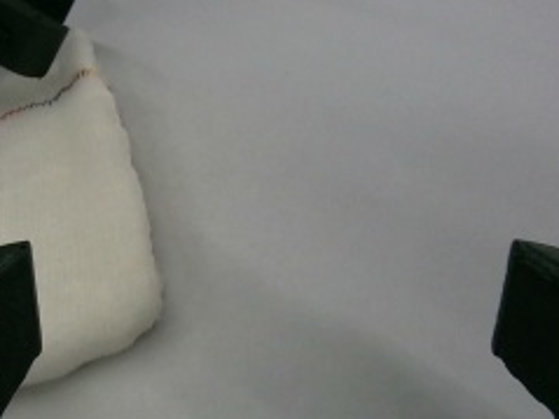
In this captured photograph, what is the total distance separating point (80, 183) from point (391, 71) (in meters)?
0.122

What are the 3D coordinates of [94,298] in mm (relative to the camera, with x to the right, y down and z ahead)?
(-51, 25, 136)

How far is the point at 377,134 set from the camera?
0.599 ft

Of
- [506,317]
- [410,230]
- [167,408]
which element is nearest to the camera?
[506,317]

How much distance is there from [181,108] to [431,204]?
4.00 inches

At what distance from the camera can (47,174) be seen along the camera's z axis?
0.548 ft

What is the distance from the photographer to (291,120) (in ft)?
0.627

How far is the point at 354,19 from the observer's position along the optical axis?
0.222 meters

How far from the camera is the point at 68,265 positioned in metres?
0.144

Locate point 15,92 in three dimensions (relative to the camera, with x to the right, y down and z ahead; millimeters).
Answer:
(-109, -49, 201)

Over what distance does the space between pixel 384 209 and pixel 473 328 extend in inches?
1.73

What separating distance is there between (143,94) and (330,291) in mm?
118

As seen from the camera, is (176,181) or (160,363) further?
(176,181)

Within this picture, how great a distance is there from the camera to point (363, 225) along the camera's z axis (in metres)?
0.161

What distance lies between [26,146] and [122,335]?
0.089m

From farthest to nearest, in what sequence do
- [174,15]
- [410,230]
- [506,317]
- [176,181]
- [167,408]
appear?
1. [174,15]
2. [176,181]
3. [410,230]
4. [167,408]
5. [506,317]

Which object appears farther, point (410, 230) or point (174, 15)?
point (174, 15)

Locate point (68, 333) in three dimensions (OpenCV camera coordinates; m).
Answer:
(-0.057, 0.033, 0.130)

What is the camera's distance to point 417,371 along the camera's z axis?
13.3 cm

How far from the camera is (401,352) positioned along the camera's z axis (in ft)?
0.448

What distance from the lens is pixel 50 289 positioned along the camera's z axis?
0.456ft

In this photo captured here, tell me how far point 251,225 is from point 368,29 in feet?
0.347

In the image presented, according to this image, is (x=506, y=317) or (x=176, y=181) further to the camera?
(x=176, y=181)
